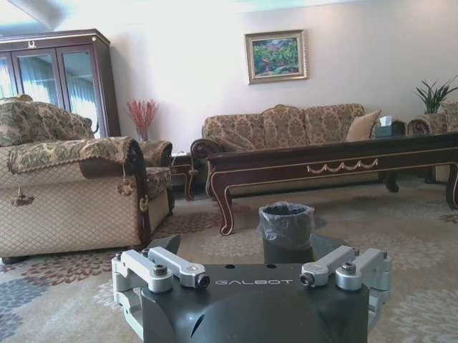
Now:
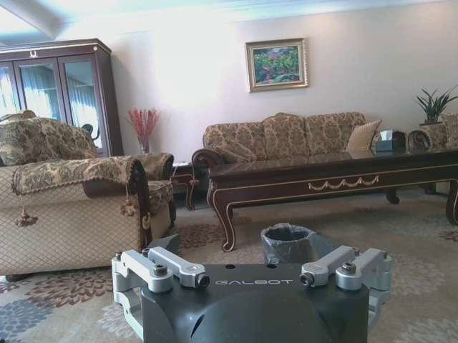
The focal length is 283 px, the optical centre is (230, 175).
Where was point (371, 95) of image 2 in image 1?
[370, 87]
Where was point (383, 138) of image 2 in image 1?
[383, 124]
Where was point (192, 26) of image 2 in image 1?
[191, 18]
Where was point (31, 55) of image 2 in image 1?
[30, 45]
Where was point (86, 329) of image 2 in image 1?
[82, 304]
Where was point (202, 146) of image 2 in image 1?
[201, 137]
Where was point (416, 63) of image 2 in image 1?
[416, 55]
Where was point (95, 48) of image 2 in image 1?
[94, 39]
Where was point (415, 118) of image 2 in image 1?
[415, 110]
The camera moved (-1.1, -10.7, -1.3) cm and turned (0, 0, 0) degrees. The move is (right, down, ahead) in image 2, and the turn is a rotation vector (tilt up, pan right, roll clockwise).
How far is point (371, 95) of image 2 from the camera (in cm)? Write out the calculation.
In image 1: (370, 87)
Lens distortion: small
With the camera's turn undone = (370, 87) rotated by (0, 0, 0) degrees = (370, 87)
Disparity in y = 87 − 95 = -8 px, too small to triangulate
Depth by eye ≈ 379.6 cm
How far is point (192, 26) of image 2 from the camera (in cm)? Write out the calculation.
In image 1: (191, 18)
Lens distortion: small
With the camera's turn undone = (191, 18) rotated by (0, 0, 0) degrees = (191, 18)
Disparity in y = 18 − 26 = -8 px, too small to triangulate
Depth by eye ≈ 367.0 cm
